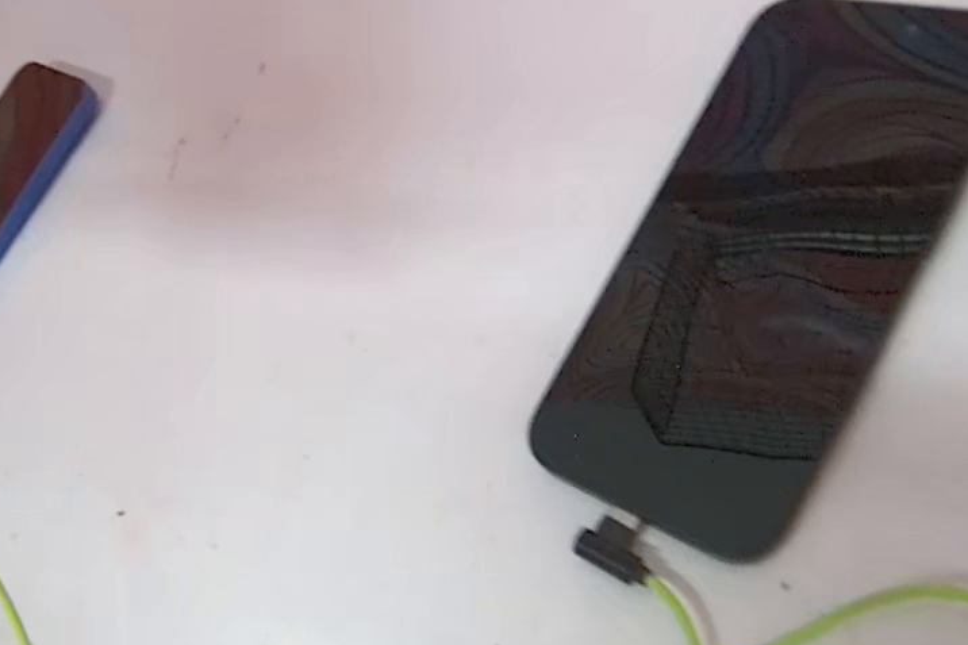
(1) How much distance separates the camera from the phone located at column 698, row 402 in millimetres? Roughly is fine.
Solution: Roughly 235 mm.
(2) Quick question, how long is the phone located at column 698, row 402 in millimetres? Roughly is fine.
Solution: Roughly 152 mm at its longest.
(3) how wide the phone located at column 698, row 402 is in millimetres? Roughly is fine.
Solution: 72 mm wide.
